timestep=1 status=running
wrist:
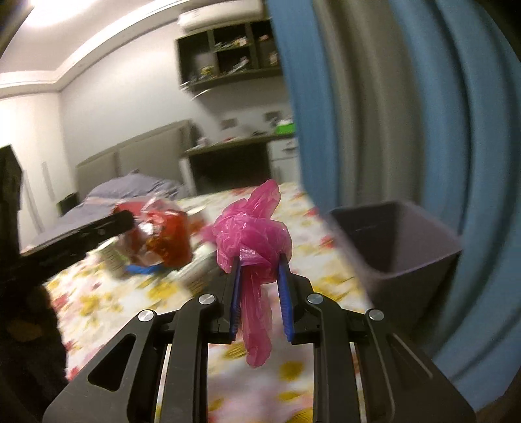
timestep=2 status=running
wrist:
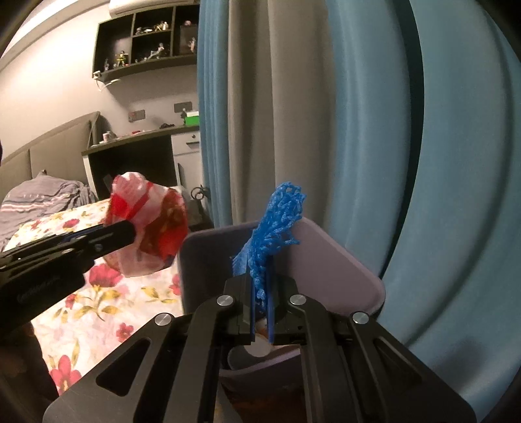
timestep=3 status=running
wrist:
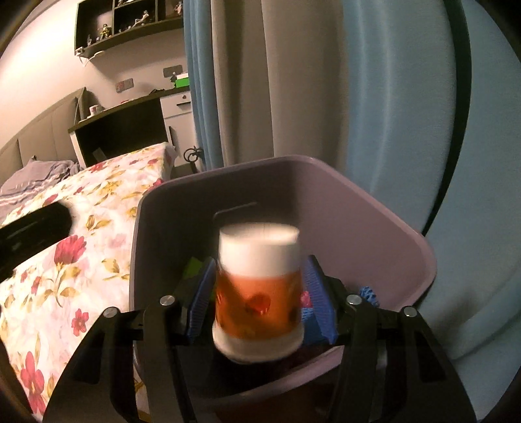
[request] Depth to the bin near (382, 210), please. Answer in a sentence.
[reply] The bin near (382, 210) is at a depth of 0.18m.
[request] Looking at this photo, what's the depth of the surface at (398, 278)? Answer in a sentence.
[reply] The image puts the surface at (398, 278) at a depth of 0.16m.
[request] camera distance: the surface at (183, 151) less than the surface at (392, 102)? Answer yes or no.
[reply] no
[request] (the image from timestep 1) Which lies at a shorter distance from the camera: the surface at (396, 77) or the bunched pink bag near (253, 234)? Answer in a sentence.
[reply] Of the surface at (396, 77) and the bunched pink bag near (253, 234), the shallower in depth is the bunched pink bag near (253, 234).
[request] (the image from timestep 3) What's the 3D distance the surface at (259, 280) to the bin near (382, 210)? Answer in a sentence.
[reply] The straight-line distance between the surface at (259, 280) and the bin near (382, 210) is 0.16m.
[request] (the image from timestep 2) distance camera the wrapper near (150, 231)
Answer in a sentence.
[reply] The wrapper near (150, 231) has a depth from the camera of 0.14m.
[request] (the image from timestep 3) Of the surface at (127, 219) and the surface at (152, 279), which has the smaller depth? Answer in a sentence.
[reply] Comparing the surface at (127, 219) and the surface at (152, 279), the smaller distance from the camera belongs to the surface at (152, 279).
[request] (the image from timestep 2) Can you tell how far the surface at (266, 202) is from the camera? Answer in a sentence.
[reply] From the lens, the surface at (266, 202) is about 0.46m away.
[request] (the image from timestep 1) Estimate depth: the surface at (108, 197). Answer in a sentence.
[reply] By my estimate, the surface at (108, 197) is 1.53m from the camera.
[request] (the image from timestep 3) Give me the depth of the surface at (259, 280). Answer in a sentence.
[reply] Along the camera's viewing axis, the surface at (259, 280) is 0.10m out.
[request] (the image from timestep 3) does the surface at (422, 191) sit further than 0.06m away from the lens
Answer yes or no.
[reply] yes
